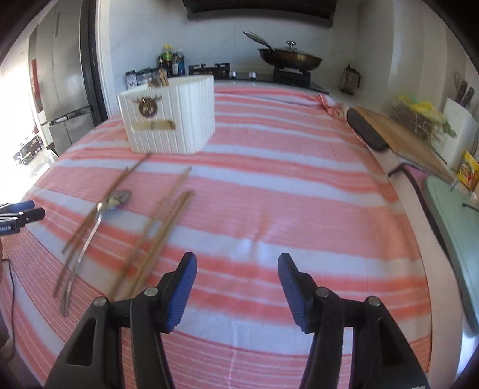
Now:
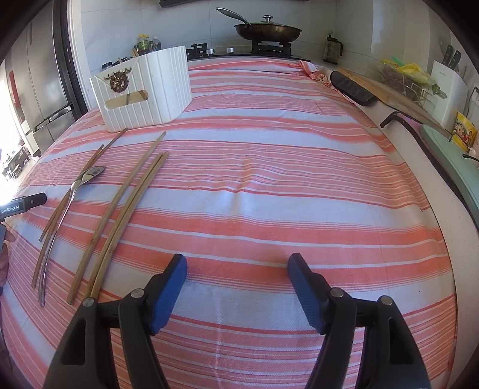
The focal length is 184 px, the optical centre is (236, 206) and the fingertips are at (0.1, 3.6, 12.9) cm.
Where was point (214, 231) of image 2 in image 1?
[235, 273]
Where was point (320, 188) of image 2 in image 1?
[326, 241]
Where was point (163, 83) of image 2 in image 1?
[191, 116]
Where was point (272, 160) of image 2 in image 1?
[288, 211]
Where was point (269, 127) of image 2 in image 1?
[287, 173]
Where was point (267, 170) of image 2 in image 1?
[282, 220]
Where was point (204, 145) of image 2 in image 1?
[227, 188]
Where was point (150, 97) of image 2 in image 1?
[177, 127]
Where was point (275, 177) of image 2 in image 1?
[289, 228]
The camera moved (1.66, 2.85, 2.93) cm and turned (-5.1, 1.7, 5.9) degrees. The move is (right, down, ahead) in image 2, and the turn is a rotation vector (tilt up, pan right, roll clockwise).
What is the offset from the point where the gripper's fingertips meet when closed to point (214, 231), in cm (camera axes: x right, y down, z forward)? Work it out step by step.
In image 1: (235, 273)
Lens distortion: too large to triangulate
Estimated depth ≈ 13.6 cm
Right of the camera = (x - centre x) · depth / focal length = (214 - 236) · 13.6 / 184 = -1.6 cm
Down from the camera = (y - centre y) · depth / focal length = (231 - 206) · 13.6 / 184 = 1.8 cm
Offset = (right, down, depth) - fingertips = (-1.6, 1.8, 13.6) - (0.1, 3.6, 12.9) = (-1.7, -1.8, 0.7) cm
Between the fingers? maybe
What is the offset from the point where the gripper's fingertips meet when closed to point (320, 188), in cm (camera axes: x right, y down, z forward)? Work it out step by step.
In image 1: (326, 241)
Lens distortion: too large to triangulate
Estimated depth ≈ 15.9 cm
Right of the camera ≈ 7.9 cm
Down from the camera ≈ -1.7 cm
Offset = (right, down, depth) - fingertips = (7.9, -1.7, 15.9) - (0.1, 3.6, 12.9) = (7.8, -5.3, 3.0) cm
Between the fingers? no
